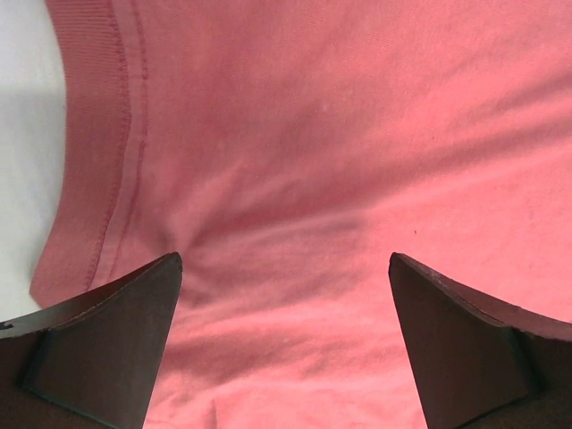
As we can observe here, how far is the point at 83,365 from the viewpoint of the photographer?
0.262ft

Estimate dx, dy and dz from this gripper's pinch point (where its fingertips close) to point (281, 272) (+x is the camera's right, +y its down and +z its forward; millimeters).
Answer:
(1, 7, 19)

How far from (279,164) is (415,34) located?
7.1 centimetres

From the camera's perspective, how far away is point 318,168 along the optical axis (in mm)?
150

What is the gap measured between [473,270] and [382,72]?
11.7 cm

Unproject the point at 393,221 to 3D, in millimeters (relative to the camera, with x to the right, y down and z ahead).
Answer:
(52, 0, 166)

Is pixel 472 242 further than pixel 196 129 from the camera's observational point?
Yes

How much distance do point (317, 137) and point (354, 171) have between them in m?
0.023

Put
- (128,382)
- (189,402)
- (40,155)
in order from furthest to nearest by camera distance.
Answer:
(189,402) > (40,155) > (128,382)

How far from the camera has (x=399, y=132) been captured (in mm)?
147

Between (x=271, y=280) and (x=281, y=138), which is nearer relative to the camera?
(x=281, y=138)

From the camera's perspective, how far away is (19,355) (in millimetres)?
61

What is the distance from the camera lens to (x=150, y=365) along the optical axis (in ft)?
0.387

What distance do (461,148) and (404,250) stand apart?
0.178ft

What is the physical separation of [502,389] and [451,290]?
0.032m

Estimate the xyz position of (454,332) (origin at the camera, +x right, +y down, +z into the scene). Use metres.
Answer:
(0.045, 0.029, 0.091)

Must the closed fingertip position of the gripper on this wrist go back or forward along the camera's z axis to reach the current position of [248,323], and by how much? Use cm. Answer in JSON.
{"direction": "forward", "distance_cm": 2.9}

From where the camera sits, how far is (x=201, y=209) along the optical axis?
0.491 feet

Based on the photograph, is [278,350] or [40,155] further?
[278,350]

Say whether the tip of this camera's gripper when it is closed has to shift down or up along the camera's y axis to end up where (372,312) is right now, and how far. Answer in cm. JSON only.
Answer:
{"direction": "down", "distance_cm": 3.1}

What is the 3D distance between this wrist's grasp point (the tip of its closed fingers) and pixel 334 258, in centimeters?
3.3

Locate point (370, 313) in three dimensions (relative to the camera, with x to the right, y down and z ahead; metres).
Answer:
(0.046, 0.049, 0.187)

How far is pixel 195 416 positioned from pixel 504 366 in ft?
0.595

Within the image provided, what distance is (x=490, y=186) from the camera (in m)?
0.167

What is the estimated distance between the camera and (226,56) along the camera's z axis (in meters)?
0.125

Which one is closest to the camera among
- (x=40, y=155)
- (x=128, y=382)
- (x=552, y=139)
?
(x=128, y=382)

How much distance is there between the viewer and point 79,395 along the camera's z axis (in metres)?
0.079
